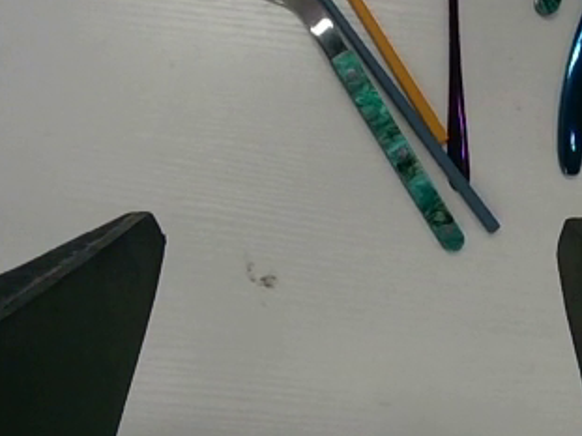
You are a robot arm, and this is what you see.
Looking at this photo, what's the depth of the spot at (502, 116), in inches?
14.4 in.

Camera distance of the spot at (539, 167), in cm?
36.6 cm.

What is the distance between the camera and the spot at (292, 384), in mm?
378 mm.

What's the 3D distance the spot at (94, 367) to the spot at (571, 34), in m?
0.318 m.

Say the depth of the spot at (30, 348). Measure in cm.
10.5 cm.

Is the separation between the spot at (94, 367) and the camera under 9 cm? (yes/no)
No.

